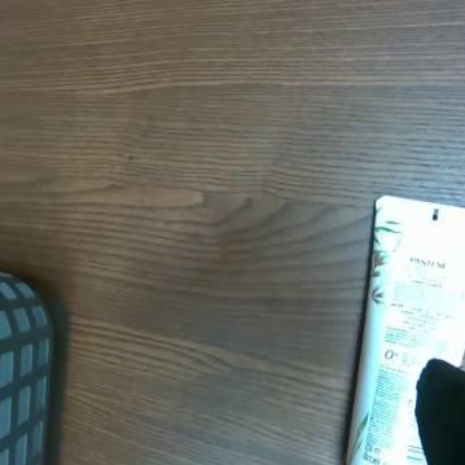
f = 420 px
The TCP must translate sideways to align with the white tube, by 16.6 cm right.
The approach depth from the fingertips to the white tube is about 17.9 cm.
